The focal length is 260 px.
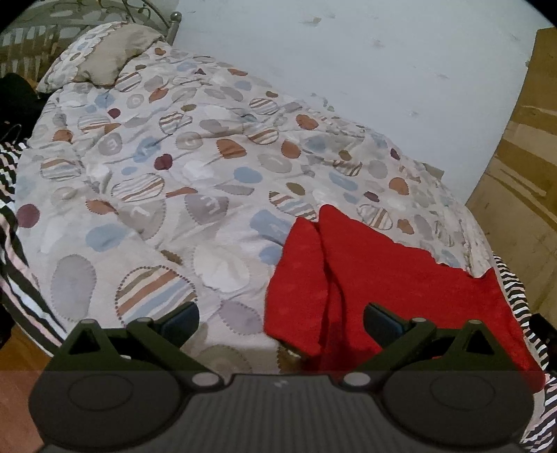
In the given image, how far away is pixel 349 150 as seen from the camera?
64.0cm

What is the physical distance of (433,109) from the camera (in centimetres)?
119.8

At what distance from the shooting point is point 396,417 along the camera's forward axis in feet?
0.14

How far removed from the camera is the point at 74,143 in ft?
1.25

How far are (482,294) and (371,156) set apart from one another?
45.0 cm

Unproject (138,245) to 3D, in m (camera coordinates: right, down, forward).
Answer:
(-0.157, 0.002, 0.253)

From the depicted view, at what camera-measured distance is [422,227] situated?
52.9cm

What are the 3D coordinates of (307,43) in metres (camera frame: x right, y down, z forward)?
(0.150, -1.158, 1.173)

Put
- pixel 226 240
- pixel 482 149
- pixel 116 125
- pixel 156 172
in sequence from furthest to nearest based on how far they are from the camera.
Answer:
pixel 482 149 > pixel 116 125 > pixel 156 172 > pixel 226 240

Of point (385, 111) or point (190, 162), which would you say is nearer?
point (190, 162)

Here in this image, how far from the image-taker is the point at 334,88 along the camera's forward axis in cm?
129.2

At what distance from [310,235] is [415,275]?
169mm

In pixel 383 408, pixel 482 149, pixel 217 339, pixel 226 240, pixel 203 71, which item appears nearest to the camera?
pixel 383 408

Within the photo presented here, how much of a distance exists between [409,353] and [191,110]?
56.4 cm

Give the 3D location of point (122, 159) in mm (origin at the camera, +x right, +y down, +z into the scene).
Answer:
(-299, -156, 399)

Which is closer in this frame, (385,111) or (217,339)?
(217,339)

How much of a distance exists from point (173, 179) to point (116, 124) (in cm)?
26.2

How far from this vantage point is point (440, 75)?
1075 millimetres

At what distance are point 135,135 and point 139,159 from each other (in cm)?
7.4

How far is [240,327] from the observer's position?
221 millimetres

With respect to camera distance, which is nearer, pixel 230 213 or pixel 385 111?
pixel 230 213

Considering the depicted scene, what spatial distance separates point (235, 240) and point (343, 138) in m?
0.48

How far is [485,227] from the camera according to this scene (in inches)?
45.10
